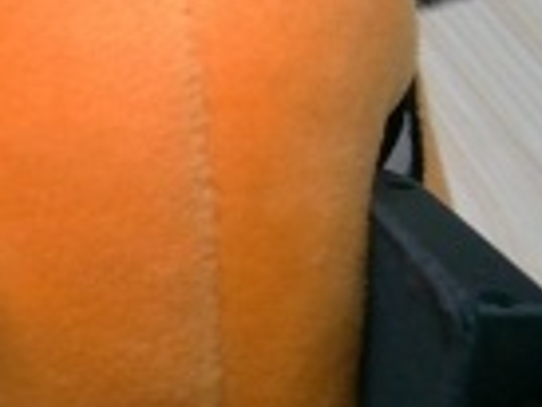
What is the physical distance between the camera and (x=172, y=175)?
3.02 inches

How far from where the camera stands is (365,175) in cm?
9.0

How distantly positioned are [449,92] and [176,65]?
214 millimetres

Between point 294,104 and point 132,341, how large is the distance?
1.03 inches

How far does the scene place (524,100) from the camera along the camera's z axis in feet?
0.93

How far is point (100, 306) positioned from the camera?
0.254ft

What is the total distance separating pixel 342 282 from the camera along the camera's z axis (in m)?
0.09

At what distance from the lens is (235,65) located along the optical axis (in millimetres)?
78

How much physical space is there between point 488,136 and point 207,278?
0.21 meters

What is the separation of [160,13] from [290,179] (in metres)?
0.02

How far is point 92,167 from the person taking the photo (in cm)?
7.6

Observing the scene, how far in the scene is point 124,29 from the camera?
0.249ft

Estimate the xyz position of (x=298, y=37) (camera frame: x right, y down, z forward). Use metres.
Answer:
(0.002, -0.015, 0.081)

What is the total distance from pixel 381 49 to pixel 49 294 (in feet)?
0.13

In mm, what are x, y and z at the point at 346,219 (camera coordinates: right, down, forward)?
(7, 1, 86)

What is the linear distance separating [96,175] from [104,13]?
0.048ft

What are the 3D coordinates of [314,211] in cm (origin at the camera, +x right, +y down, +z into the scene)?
(0.4, 0.1, 8.3)

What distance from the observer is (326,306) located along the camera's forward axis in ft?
0.28
